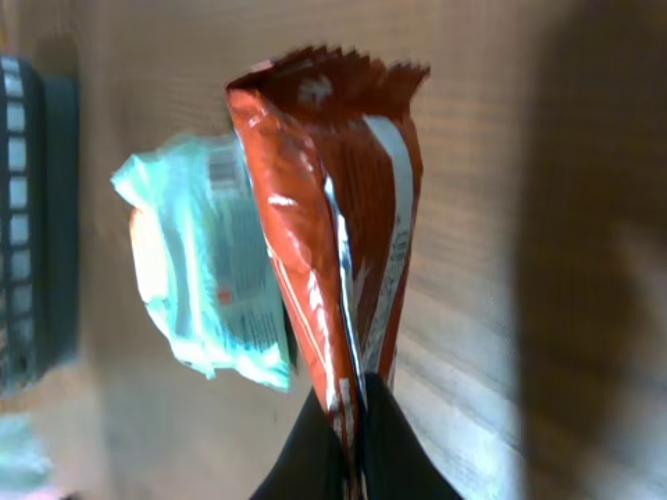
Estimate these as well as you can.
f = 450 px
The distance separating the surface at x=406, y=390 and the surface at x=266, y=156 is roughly 117 mm.
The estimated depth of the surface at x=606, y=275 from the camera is 109 mm.
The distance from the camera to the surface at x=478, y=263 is 135 mm.
